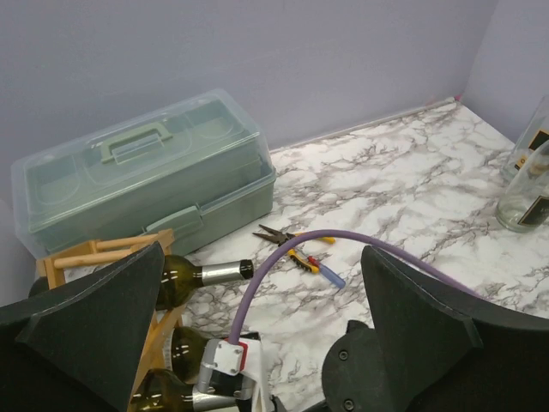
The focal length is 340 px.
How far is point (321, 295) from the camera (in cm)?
59.9
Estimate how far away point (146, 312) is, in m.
0.130
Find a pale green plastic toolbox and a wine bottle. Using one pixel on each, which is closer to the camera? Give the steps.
Pale green plastic toolbox: pixel (185, 167), depth ≈ 53.9 cm
Wine bottle: pixel (160, 392), depth ≈ 35.6 cm
Compare the depths: 35.6 < 53.9
Answer: wine bottle
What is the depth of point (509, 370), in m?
0.057
